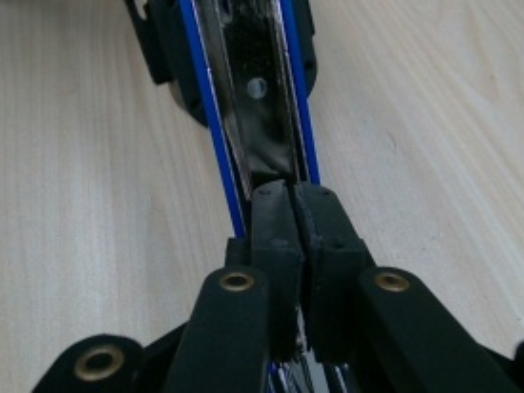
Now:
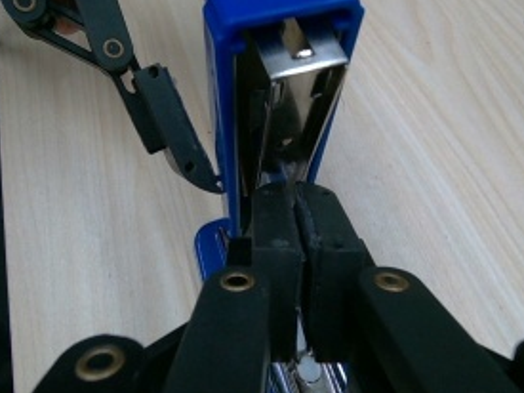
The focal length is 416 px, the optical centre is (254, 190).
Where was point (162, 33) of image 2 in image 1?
hidden
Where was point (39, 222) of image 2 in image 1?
[31, 273]
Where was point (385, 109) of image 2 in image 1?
[444, 155]
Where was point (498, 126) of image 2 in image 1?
out of view
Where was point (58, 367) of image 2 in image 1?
on the gripper
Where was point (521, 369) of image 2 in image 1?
on the gripper
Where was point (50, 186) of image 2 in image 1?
[47, 228]
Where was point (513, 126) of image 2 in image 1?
out of view
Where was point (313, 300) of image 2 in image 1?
on the gripper
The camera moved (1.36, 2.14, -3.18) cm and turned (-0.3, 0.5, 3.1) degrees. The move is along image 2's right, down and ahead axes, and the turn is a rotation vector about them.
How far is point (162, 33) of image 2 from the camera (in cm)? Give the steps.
In image 1: hidden, so can't triangulate
Depth by eye ≈ 24.3 cm
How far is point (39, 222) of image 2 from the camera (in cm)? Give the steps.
In image 1: (31, 273)
Lens distortion: small
With the camera's turn undone = (31, 273) rotated by (0.3, -0.5, -3.1) degrees = (31, 283)
Disparity in y = 283 - 222 = 61 px
Pixels from centre = 283 - 190 = 93 px
Depth = (focal length * move down - pixels from centre * move ahead) / disparity = (416 * 2.14 - 93 * (-3.18)) / 61 = (890.24 - (-295.74)) / 61 = 1185.98 / 61 = 19.4 cm
